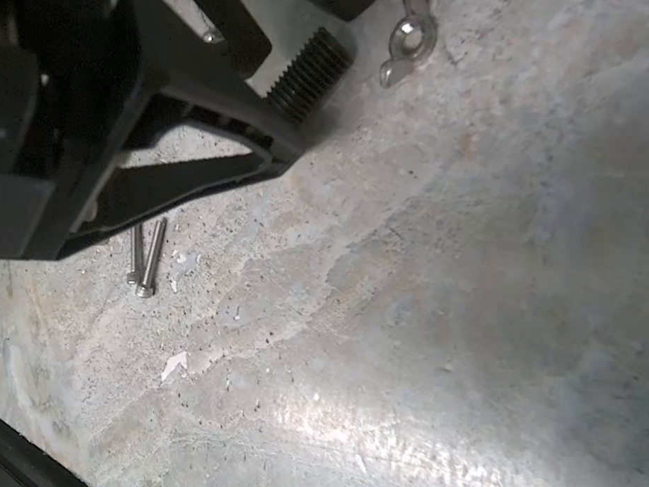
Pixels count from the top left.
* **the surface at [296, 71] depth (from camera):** 162 mm
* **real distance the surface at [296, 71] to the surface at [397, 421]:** 110 mm
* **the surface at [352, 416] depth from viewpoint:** 163 mm
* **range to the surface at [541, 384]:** 137 mm
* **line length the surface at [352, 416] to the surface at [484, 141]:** 88 mm
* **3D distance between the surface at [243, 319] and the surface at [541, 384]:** 101 mm
